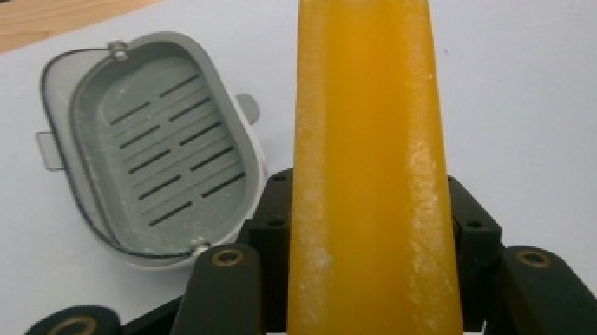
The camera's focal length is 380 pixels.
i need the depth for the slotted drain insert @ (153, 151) 19.9 centimetres
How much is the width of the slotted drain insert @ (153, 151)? 8.6 centimetres
